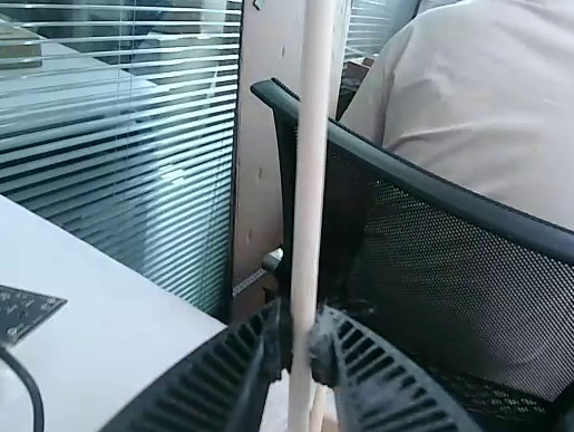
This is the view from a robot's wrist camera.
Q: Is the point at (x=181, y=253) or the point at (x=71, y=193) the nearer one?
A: point at (x=71, y=193)
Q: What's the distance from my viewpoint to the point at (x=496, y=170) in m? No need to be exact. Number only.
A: 0.56
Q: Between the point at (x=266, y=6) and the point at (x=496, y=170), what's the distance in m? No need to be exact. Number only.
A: 0.44
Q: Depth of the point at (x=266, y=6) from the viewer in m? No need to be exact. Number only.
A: 0.79
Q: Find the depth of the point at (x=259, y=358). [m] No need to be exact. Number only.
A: 0.11
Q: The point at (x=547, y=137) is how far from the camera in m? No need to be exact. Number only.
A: 0.54
